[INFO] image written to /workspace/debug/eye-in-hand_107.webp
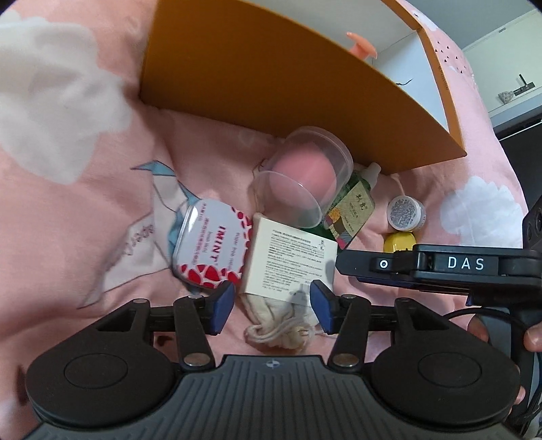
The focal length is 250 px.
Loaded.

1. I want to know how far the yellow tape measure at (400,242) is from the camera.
That's 0.269 metres.
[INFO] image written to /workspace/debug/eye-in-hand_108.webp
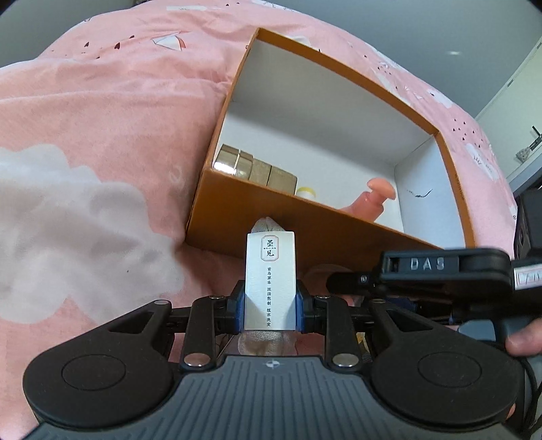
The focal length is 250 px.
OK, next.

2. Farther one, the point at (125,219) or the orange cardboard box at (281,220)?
It's the orange cardboard box at (281,220).
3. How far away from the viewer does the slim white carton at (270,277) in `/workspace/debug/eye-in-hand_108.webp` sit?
The depth is 0.132 metres.
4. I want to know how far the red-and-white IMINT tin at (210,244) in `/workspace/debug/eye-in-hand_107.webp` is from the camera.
Around 0.172 metres.
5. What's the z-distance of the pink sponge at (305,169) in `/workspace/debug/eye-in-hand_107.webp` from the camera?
I'd say 0.181 metres.
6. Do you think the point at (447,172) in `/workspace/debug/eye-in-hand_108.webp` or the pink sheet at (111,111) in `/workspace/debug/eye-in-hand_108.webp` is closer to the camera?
I'd say the pink sheet at (111,111) in `/workspace/debug/eye-in-hand_108.webp`.
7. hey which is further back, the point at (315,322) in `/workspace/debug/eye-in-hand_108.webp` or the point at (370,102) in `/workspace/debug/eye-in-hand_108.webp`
The point at (370,102) in `/workspace/debug/eye-in-hand_108.webp`.
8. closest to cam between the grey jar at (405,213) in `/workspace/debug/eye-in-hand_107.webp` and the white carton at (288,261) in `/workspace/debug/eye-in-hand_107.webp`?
The white carton sits closer.
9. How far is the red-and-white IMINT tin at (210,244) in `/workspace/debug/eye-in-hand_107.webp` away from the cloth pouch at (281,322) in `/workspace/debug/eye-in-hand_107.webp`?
0.074 metres or so.
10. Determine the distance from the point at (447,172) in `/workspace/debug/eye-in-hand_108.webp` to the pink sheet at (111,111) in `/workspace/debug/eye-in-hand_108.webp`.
About 0.380 metres.
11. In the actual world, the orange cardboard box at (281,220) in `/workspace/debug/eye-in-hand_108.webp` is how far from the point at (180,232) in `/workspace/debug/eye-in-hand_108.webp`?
About 0.069 metres.
